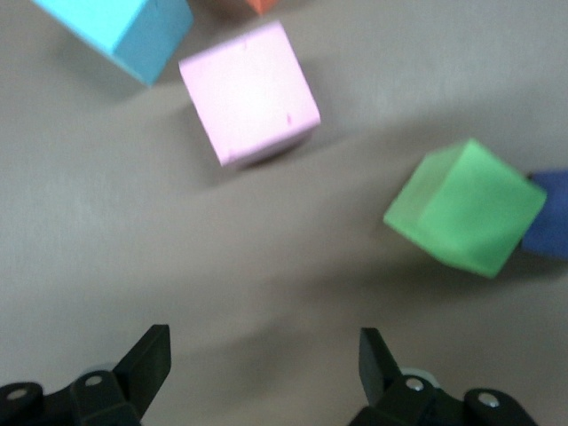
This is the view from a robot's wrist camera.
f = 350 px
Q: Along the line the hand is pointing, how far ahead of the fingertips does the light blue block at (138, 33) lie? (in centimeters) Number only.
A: 5.2
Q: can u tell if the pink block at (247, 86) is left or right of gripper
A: left
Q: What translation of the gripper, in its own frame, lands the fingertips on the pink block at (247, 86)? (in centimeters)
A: left 1.2, then up 13.4, then forward 4.4
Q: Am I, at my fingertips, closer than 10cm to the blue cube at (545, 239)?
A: No
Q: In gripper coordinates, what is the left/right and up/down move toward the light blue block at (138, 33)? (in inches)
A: left 3.0, then up 6.6
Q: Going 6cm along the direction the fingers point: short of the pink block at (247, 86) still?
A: No
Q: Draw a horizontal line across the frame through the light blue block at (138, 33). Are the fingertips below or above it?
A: Below
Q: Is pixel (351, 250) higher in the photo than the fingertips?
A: Yes
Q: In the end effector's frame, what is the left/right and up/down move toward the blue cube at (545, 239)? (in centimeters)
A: right 19.5, then up 3.9
